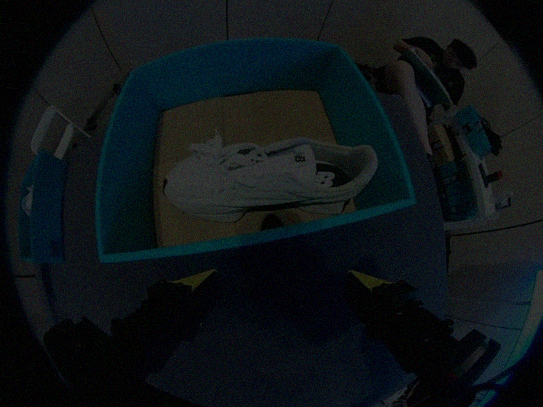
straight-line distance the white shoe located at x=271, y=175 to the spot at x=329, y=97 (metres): 0.250
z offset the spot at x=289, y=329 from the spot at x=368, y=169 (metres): 0.069
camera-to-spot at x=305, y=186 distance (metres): 0.184
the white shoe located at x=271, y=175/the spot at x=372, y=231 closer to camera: white shoe located at x=271, y=175
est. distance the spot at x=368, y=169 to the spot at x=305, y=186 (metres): 0.081
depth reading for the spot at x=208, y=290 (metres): 0.089
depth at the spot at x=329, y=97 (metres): 0.302
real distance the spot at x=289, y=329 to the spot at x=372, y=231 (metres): 0.236
